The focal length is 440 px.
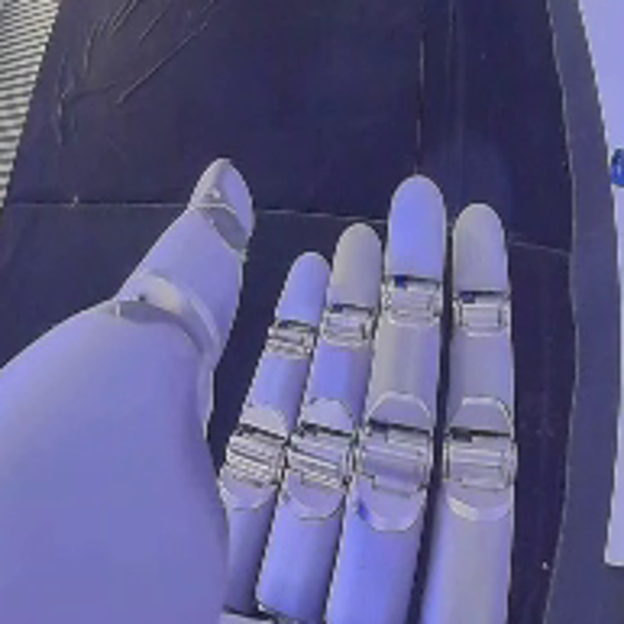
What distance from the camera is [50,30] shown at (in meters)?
1.148

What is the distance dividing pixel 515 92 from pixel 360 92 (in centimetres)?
30.4

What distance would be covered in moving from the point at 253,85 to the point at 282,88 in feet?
0.220

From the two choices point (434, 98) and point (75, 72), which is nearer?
point (434, 98)

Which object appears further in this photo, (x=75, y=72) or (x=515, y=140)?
(x=75, y=72)

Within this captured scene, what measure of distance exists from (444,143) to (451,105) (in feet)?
0.236

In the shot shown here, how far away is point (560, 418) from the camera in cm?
66.5

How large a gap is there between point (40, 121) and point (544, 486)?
1359mm

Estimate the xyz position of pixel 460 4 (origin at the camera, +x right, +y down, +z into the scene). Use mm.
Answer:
(347, -516, 870)

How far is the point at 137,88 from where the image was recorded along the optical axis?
3.198 feet

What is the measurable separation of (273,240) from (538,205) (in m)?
0.482

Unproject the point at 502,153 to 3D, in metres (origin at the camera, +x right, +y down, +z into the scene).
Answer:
(0.357, -0.228, 0.779)

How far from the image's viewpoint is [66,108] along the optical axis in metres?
1.025

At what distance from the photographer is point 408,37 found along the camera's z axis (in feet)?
2.843

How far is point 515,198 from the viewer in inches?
29.80

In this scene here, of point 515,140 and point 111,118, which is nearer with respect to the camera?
point 515,140

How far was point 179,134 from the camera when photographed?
2.989ft

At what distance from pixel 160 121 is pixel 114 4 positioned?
0.456 metres

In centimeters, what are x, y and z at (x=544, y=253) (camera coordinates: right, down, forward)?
(40.9, -8.3, 73.6)

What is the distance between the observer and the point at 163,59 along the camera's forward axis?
3.212 feet

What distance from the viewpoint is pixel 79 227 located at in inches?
36.16
